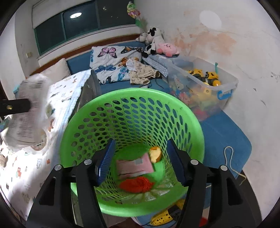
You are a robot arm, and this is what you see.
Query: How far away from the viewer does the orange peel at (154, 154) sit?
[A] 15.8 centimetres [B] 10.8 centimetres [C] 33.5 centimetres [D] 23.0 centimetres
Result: [C]
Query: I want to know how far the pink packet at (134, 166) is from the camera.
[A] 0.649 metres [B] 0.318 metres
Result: [B]
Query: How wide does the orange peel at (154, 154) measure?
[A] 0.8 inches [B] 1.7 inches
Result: [B]
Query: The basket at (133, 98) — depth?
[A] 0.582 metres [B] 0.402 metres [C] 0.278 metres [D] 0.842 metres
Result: [C]
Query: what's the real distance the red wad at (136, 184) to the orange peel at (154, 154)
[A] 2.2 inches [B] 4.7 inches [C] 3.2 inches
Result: [B]
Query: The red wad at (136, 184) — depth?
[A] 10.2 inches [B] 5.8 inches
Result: [A]
